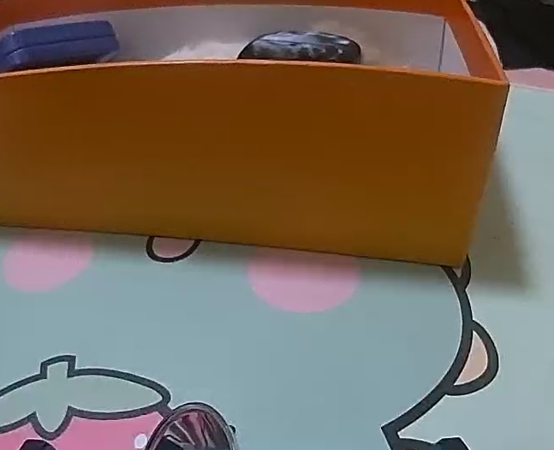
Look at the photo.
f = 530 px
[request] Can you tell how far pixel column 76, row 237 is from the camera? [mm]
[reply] approximately 187 millimeters
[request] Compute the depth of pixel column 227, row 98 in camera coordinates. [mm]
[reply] approximately 144 millimeters
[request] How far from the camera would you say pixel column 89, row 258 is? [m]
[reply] approximately 0.18 meters
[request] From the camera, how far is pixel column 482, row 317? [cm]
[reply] approximately 16 centimeters
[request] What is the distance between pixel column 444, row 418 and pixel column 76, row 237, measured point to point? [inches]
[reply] approximately 6 inches
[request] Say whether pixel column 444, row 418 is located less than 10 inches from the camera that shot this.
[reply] yes
